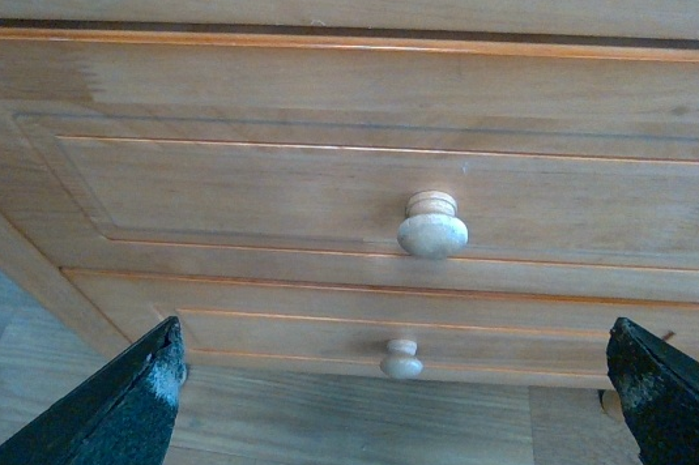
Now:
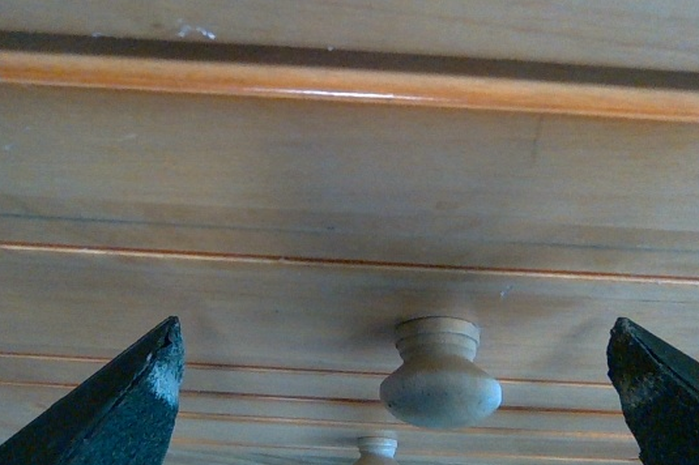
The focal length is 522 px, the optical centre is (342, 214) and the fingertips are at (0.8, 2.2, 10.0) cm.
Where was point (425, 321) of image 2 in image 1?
[422, 193]
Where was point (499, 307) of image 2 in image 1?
[465, 181]
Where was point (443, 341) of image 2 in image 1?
[433, 203]
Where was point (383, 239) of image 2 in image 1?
[396, 130]
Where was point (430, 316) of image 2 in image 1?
[424, 191]
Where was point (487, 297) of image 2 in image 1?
[456, 172]
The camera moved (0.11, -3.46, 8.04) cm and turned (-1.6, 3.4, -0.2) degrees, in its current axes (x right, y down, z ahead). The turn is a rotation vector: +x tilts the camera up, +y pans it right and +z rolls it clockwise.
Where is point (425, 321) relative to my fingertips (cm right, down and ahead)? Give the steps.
Match in image 1: (422, 193)
Lens distortion: small
Corrected for the turn = (422, 193) rotated by (1.6, -3.4, 0.2) degrees = (391, 179)
Parallax in y = 179 - 321 = -142 px
Pixels from centre = 179 - 214 = -35 px
Depth = (focal length * move down - pixels from centre * move ahead) / parallax = (522 * (-3.46) - (-35) * 8.04) / (-142) = (-1806.12 - (-281.4)) / (-142) = -1524.72 / (-142) = 10.7 cm
Right of the camera = (x - centre x) * depth / focal length = (425 - 342) * 10.7 / 522 = 1.7 cm
Down from the camera = (y - centre y) * depth / focal length = (321 - 214) * 10.7 / 522 = 2.2 cm
From the fingertips = (right, down, depth) - fingertips = (1.7, 2.2, 10.7) - (0.8, 2.2, 10.0) = (0.9, 0.0, 0.7) cm
Between the fingers? maybe
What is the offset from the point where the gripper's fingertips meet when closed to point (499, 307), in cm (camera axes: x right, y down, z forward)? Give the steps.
Match in image 1: (465, 181)
Lens distortion: small
Corrected for the turn = (465, 181) rotated by (1.6, -3.4, 0.2) degrees = (433, 167)
Parallax in y = 167 - 307 = -140 px
Pixels from centre = 167 - 214 = -47 px
Depth = (focal length * move down - pixels from centre * move ahead) / parallax = (522 * (-3.46) - (-47) * 8.04) / (-140) = (-1806.12 - (-377.88)) / (-140) = -1428.24 / (-140) = 10.2 cm
Right of the camera = (x - centre x) * depth / focal length = (499 - 342) * 10.2 / 522 = 3.1 cm
Down from the camera = (y - centre y) * depth / focal length = (307 - 214) * 10.2 / 522 = 1.8 cm
From the fingertips = (right, down, depth) - fingertips = (3.1, 1.8, 10.2) - (0.8, 2.2, 10.0) = (2.3, -0.4, 0.2) cm
Between the fingers? maybe
